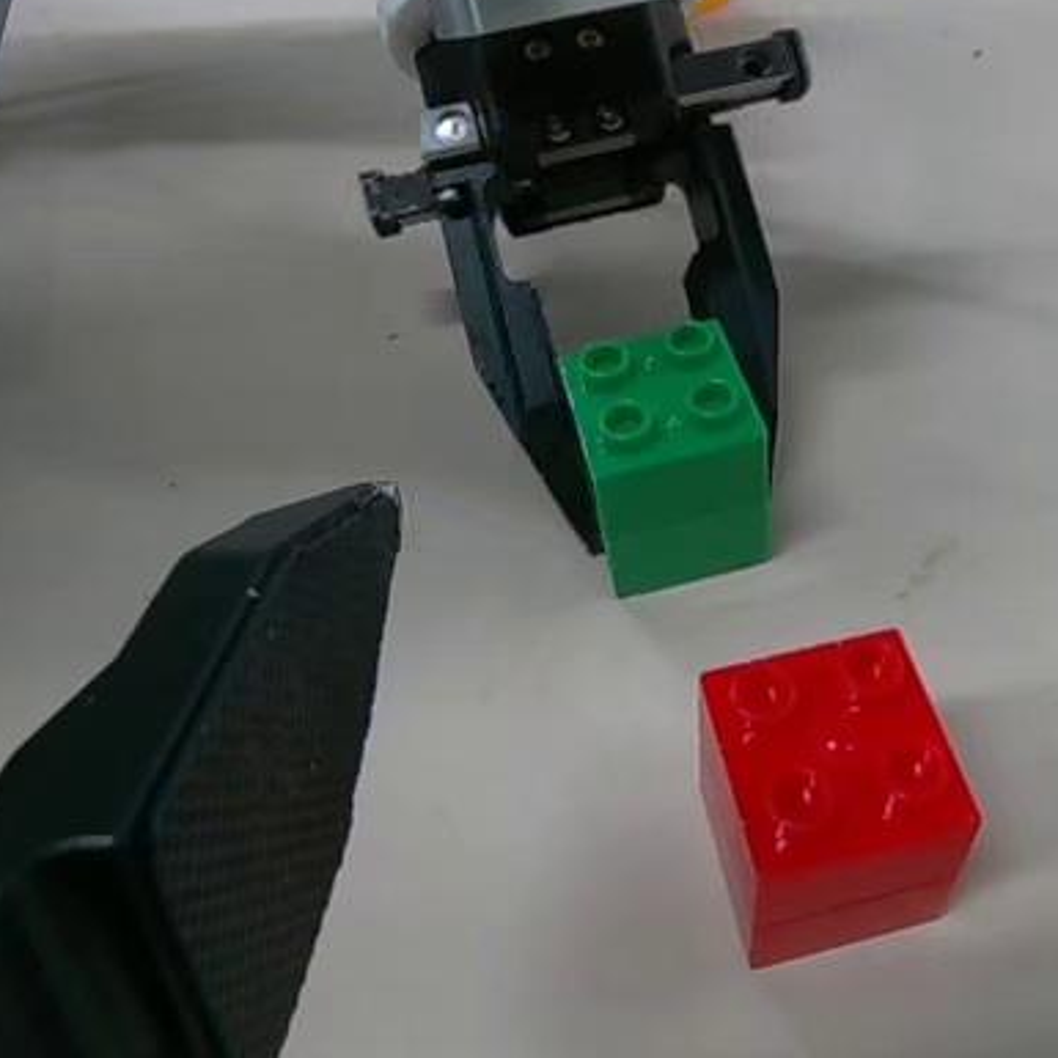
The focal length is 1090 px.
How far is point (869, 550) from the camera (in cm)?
21.7
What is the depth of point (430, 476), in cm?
22.9
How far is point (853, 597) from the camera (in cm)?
21.0
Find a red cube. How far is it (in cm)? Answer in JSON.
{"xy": [834, 798], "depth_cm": 14.7}
